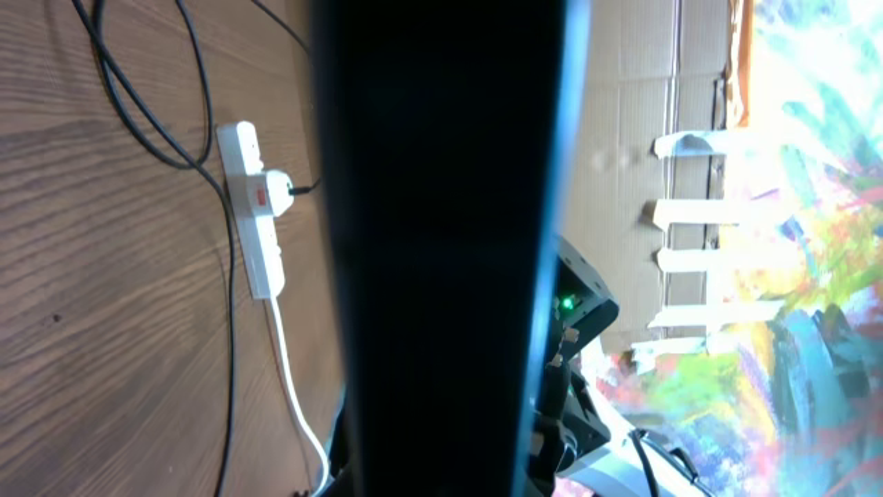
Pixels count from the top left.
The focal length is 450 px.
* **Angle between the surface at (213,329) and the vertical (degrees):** 90°
